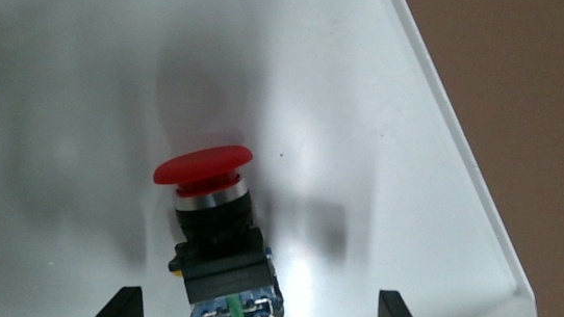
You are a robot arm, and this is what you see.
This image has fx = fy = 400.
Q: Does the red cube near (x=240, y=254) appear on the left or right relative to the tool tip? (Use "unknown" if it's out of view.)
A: unknown
